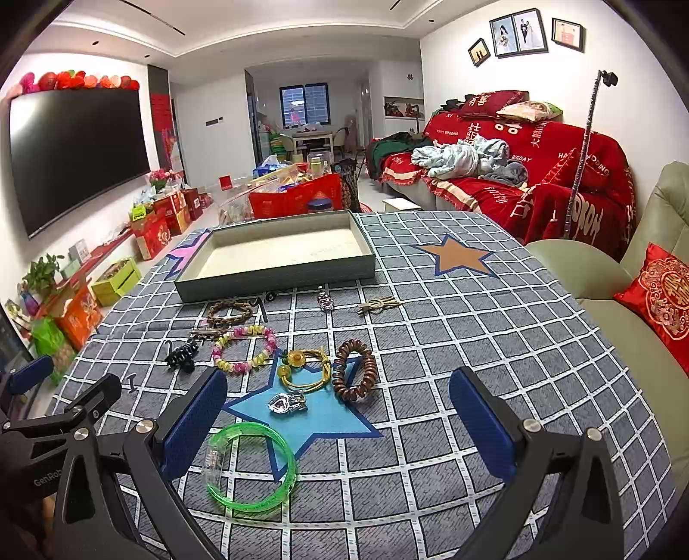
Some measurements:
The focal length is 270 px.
### Depth estimate for the spot at pixel column 286, row 118, please. Report lengths in m. Digits only.
5.10

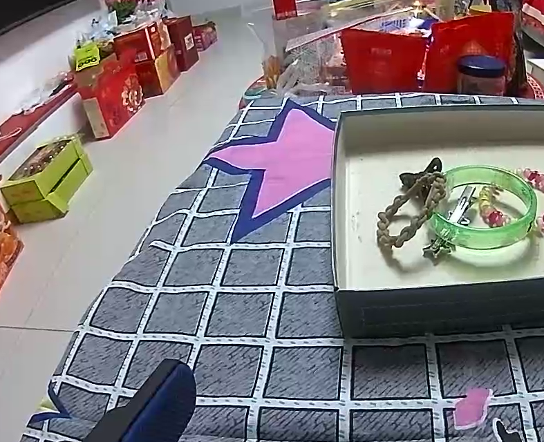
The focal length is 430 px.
### Depth estimate for the spot at pixel column 245, row 83, please. Report lengths in m. Digits only.
2.33

